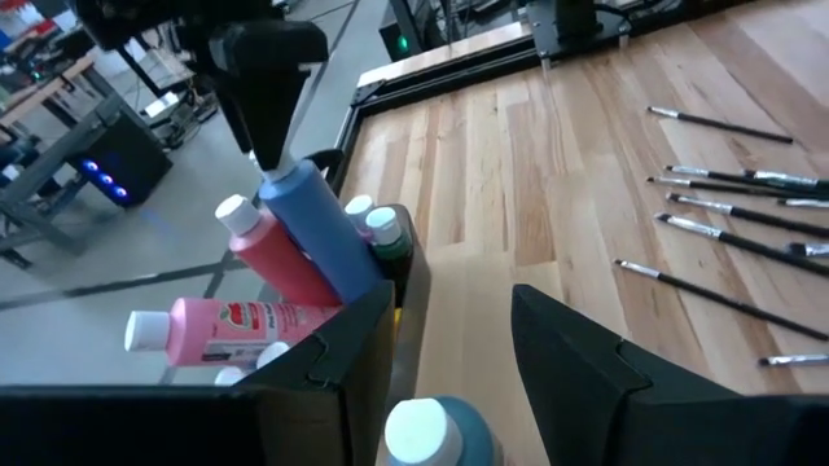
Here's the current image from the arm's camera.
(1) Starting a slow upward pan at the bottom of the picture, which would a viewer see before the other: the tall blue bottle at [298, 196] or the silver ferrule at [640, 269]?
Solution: The silver ferrule.
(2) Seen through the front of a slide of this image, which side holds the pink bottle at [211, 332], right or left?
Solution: Left.
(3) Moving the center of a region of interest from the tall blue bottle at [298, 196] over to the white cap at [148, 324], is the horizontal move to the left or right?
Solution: Left.
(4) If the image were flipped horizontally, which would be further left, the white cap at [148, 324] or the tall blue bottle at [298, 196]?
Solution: The tall blue bottle.
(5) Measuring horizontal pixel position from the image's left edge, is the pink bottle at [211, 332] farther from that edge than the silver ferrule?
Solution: No.
